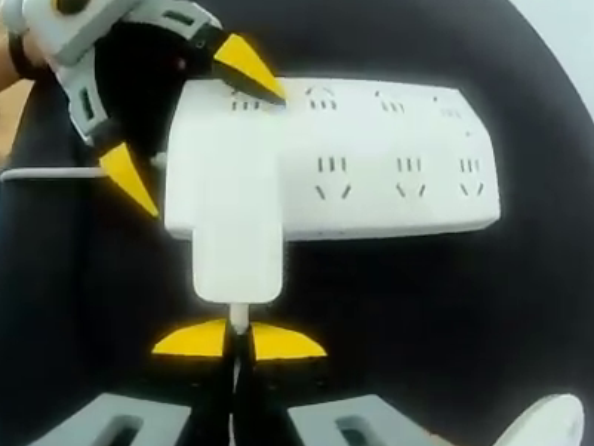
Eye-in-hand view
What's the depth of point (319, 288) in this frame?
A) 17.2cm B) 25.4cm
A)
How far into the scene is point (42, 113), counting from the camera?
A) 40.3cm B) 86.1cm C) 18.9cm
C)
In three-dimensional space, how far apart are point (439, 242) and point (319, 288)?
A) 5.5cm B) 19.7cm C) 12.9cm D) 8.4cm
D)
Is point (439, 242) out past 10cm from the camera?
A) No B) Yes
B)
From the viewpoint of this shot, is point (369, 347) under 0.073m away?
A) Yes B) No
B)
